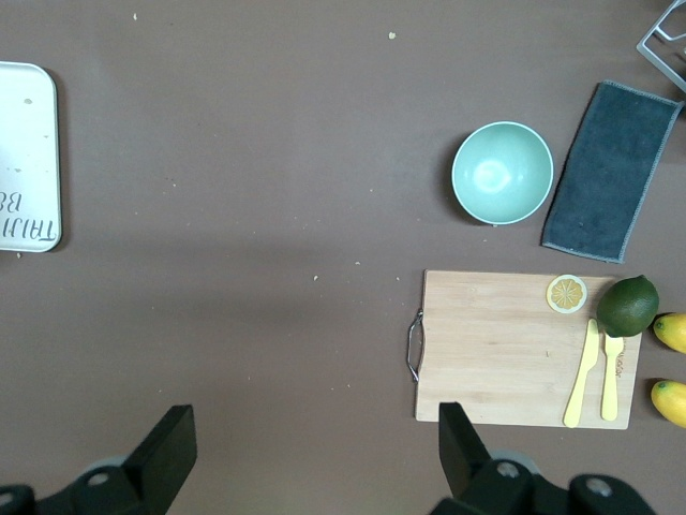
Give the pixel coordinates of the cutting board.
(504,343)
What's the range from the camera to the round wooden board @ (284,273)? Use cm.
not visible
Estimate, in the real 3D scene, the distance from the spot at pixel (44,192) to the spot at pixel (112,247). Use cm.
12.4 cm
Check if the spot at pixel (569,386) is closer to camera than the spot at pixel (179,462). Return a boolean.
false
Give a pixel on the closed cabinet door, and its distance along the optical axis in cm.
no closed cabinet door in this image
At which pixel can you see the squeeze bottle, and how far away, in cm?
not in this picture
